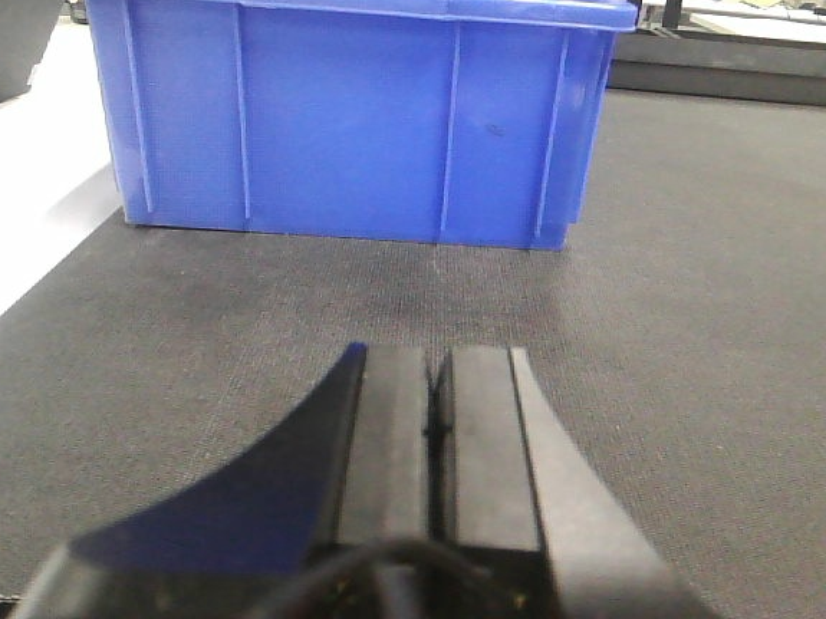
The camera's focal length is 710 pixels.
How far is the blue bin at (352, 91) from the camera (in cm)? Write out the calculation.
Real size: about 32.0 cm
Edges: (100, 76), (599, 107)
Size in pixels = sqrt((599 - 100)^2 + (107 - 76)^2) = 500 px
Depth = focal length * real size / size in pixels = 710 * 32.0 / 500 = 45.4 cm
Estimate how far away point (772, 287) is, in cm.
48.8
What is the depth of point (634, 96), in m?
1.01
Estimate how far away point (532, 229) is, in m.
0.50
